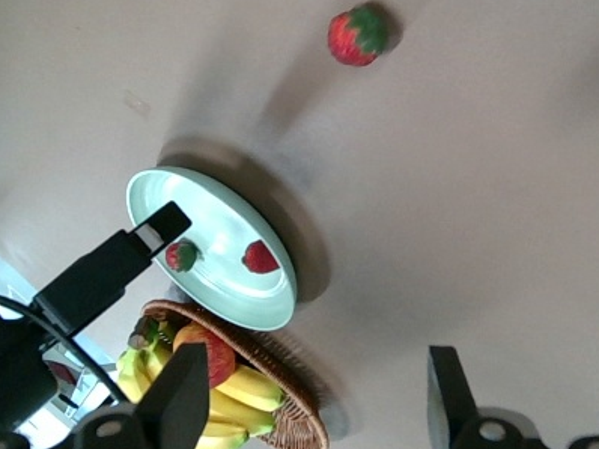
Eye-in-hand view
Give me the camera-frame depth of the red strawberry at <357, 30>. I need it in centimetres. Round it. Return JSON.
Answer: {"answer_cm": 31}
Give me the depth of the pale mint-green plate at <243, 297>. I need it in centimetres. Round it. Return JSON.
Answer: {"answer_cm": 58}
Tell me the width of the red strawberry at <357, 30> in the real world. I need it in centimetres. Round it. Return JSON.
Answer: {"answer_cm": 3}
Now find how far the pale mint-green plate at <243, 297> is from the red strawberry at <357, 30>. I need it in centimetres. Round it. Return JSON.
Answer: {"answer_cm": 36}
